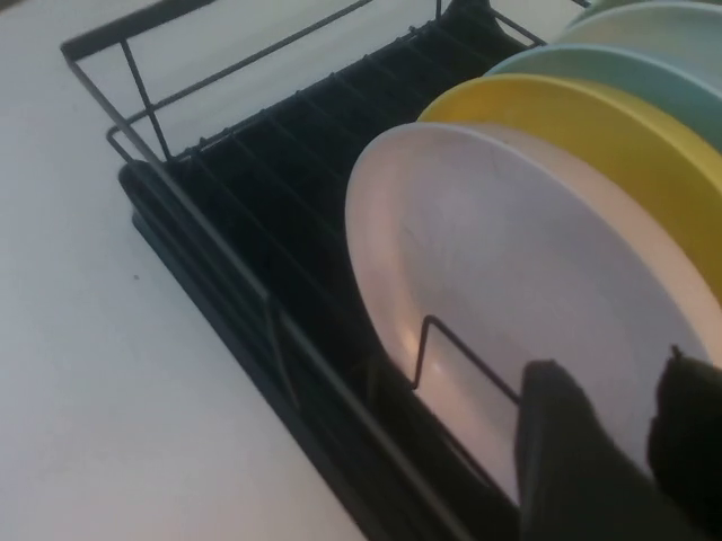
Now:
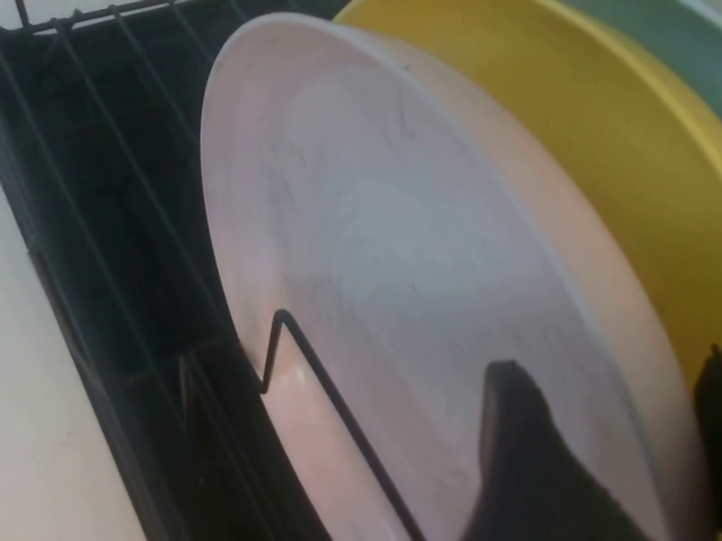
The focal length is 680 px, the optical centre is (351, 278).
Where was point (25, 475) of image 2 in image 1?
[244, 488]
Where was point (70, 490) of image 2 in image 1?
[280, 494]
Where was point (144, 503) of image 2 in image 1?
[338, 491]
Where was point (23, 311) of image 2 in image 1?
[209, 370]
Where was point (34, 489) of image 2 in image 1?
[253, 497]
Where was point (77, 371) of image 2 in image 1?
[260, 406]
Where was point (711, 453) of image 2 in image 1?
on the gripper
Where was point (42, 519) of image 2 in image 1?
[265, 517]
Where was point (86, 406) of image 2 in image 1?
[274, 431]
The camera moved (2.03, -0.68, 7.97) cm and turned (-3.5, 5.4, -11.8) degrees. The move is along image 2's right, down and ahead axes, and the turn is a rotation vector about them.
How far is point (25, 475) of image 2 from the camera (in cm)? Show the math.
In image 1: (244, 488)
Lens distortion: small
Corrected for the turn = (244, 488) rotated by (3.5, -5.4, 11.8) degrees = (143, 415)
Shift in x = 143 - 25 = 118 px
Pixels from centre = 143 - 351 = -208 px
Depth = (focal length × move right - pixels from centre × move ahead) / shift = (680 × 2.03 - (-208) × 7.97) / 118 = (1380.4 - (-1657.76)) / 118 = 3038.16 / 118 = 25.7 cm
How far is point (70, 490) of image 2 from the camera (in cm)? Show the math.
In image 1: (280, 494)
Lens distortion: small
Corrected for the turn = (280, 494) rotated by (3.5, -5.4, 11.8) degrees = (178, 427)
Shift in x = 178 - 70 = 108 px
Pixels from centre = 178 - 351 = -173 px
Depth = (focal length × move right - pixels from centre × move ahead) / shift = (680 × 2.03 - (-173) × 7.97) / 108 = (1380.4 - (-1378.81)) / 108 = 2759.21 / 108 = 25.5 cm
